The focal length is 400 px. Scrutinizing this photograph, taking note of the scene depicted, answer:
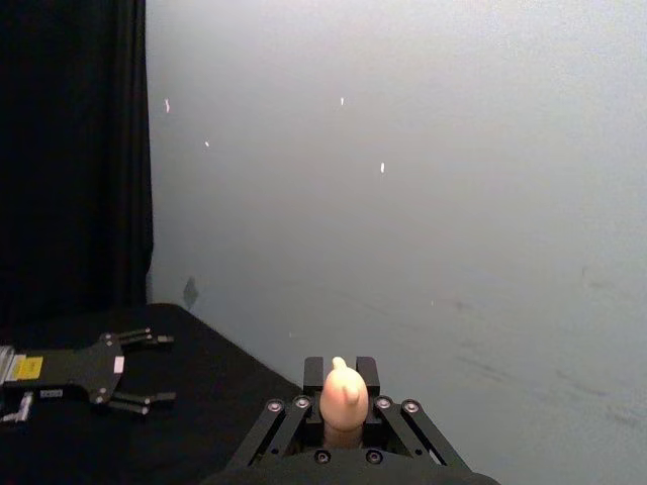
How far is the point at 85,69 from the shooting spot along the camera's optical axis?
872 millimetres

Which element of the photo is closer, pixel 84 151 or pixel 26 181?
pixel 26 181

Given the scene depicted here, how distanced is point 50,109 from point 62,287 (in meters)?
0.398

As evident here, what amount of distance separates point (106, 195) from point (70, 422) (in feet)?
1.957

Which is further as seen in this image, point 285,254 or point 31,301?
point 31,301

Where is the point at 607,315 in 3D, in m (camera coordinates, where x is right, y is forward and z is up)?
(0.249, 0.343, -0.063)

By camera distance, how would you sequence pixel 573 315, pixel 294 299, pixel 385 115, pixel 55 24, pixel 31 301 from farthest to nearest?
pixel 31 301 → pixel 55 24 → pixel 294 299 → pixel 385 115 → pixel 573 315

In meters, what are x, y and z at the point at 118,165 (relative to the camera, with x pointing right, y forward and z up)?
(-0.479, 0.936, 0.184)

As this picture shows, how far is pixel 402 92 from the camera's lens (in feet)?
1.542

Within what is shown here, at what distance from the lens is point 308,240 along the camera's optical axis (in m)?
0.602

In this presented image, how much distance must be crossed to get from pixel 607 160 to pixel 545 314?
0.487 ft

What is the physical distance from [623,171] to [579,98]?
0.074 meters

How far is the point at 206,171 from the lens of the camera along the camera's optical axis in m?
0.794

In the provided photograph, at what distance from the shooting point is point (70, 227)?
91.0 cm

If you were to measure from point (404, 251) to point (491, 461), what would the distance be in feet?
0.812

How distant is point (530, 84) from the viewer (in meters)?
0.373

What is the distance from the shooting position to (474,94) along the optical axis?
1.346ft

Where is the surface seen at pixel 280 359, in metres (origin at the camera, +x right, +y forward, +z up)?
(-0.069, 0.672, -0.197)

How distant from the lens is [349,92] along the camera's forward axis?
526mm

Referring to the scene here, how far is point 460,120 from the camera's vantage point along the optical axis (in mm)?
423

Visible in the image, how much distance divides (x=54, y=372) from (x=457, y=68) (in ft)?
1.664

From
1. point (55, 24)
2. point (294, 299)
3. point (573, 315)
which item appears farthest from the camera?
point (55, 24)

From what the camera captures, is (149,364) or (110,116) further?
(110,116)
